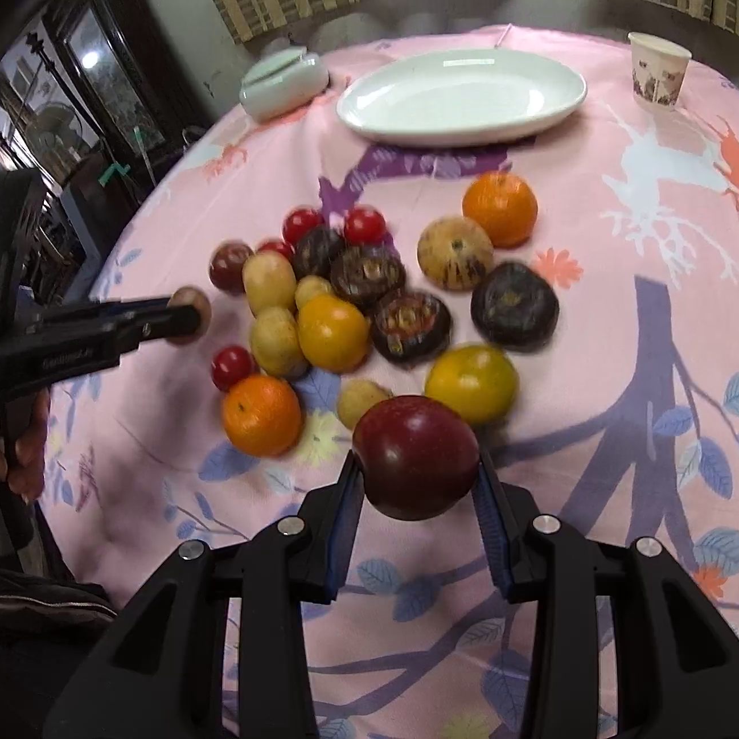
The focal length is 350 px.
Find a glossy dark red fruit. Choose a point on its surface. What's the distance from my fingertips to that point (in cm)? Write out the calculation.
Where the fingertips would meet: at (423, 467), depth ≈ 12.9 cm
Glossy dark red fruit: at (417, 458), depth ≈ 10.2 cm
Ahead = object depth - fingertip depth = 10.2 - 12.9 = -2.7 cm
Right of the fingertips ≈ -0.2 cm
Down from the fingertips ≈ -1.1 cm
Total distance = sqrt(ahead^2 + right^2 + down^2) = sqrt((-2.7)^2 + (-0.2)^2 + (-1.1)^2) = 2.9 cm
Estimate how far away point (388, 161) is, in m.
0.261
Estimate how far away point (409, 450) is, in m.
0.102
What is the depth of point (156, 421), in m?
0.215
